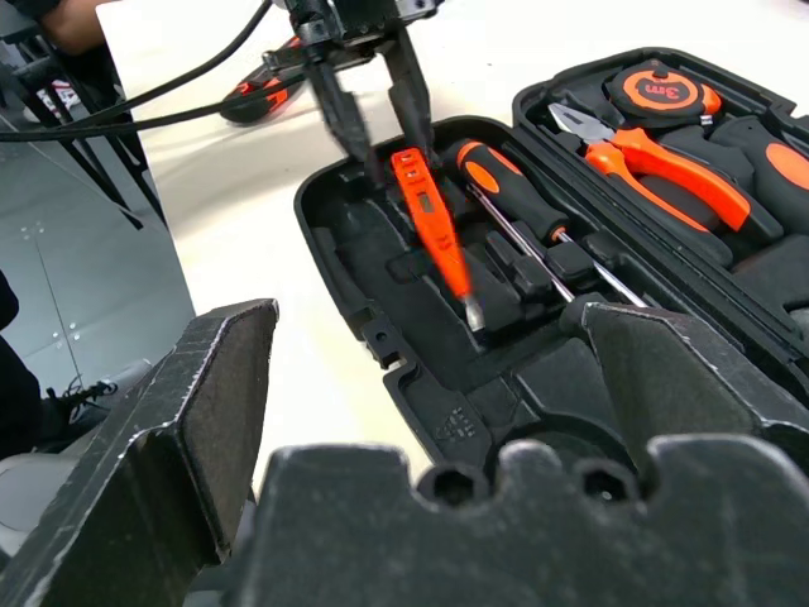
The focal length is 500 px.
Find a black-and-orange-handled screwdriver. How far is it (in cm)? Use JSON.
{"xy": [431, 215], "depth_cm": 25.3}
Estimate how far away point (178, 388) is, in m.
0.062
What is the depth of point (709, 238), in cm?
23.8
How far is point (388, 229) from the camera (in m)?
0.285
